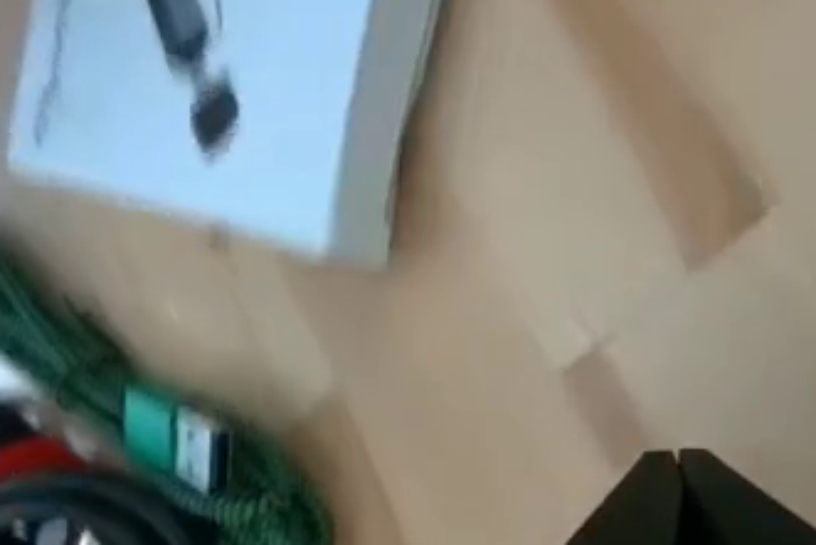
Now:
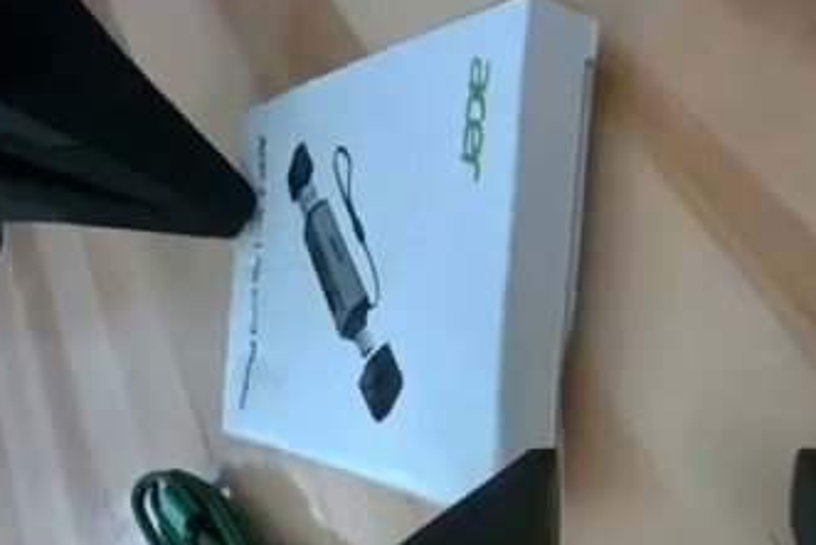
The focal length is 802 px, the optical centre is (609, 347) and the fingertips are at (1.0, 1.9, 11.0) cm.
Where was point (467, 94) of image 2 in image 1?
out of view
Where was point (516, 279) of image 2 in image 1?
[367, 31]
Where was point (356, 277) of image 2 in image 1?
[195, 4]
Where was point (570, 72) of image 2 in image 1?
out of view
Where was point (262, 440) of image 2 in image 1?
[60, 173]
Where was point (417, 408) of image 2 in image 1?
[255, 150]
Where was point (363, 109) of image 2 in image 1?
out of view
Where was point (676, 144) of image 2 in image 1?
out of view
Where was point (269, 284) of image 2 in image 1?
[82, 10]
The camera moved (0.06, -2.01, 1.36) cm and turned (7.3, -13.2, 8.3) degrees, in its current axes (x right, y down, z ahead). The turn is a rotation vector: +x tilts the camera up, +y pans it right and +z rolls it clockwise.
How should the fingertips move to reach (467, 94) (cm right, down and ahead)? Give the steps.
Same point in image 1: out of view, so can't triangulate
Depth by eye ≈ 14.1 cm
Right of the camera = (x - centre x) × depth / focal length = (467 - 609) × 14.1 / 802 = -2.5 cm
Down from the camera = (y - centre y) × depth / focal length = (94 - 347) × 14.1 / 802 = -4.4 cm
From the fingertips = (right, down, depth) - fingertips = (-2.5, -4.4, 14.1) - (1.0, 1.9, 11.0) = (-3.5, -6.3, 3.1) cm
Between the fingers? no
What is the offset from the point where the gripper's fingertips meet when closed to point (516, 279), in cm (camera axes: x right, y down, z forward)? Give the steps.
Same point in image 1: (367, 31)
Lens distortion: small
With the camera's turn undone = (367, 31) rotated by (-7.3, 13.2, -8.3) degrees = (532, 177)
Disparity in y = 177 - 279 = -102 px
Pixels from centre = 177 - 347 = -170 px
Depth = (focal length × move down - pixels from centre × move ahead) / disparity = (802 × (-2.01) - (-170) × 1.36) / (-102) = (-1612.02 - (-231.2)) / (-102) = -1380.82 / (-102) = 13.5 cm
Right of the camera = (x - centre x) × depth / focal length = (516 - 609) × 13.5 / 802 = -1.6 cm
Down from the camera = (y - centre y) × depth / focal length = (279 - 347) × 13.5 / 802 = -1.1 cm
From the fingertips = (right, down, depth) - fingertips = (-1.6, -1.1, 13.5) - (1.0, 1.9, 11.0) = (-2.6, -3.0, 2.5) cm
Between the fingers? no
